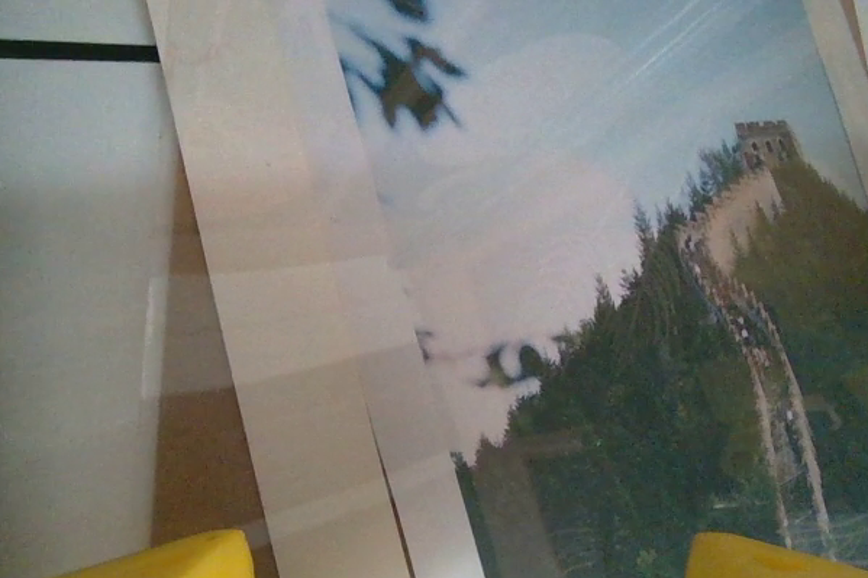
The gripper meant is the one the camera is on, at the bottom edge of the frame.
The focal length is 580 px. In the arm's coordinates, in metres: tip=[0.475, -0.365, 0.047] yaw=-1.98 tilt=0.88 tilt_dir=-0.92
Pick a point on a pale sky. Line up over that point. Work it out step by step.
Pale sky: pixel (590, 102)
Going straight down, the gripper lands at: (390, 549)
Error right in the image ~ 0.060 m
Error up in the image ~ 0.132 m
Image right, in the arm's axes = (cos(yaw), sin(yaw)) = (cos(-1.98), sin(-1.98)) = (-0.398, -0.917)
Image up, in the arm's axes = (-sin(yaw), cos(yaw)) = (0.917, -0.398)
Move = error right * image right + error up * image up = 0.060 * (-0.398, -0.917) + 0.132 * (0.917, -0.398) = (0.097, -0.108) m
Target = tip + move = (0.475, -0.365) + (0.097, -0.108) = (0.572, -0.473) m
Distance to move = sqrt(0.097**2 + (-0.108)**2) = 0.145 m
Already lined up (within 0.02 m)? 0.145 >= 0.02, so no
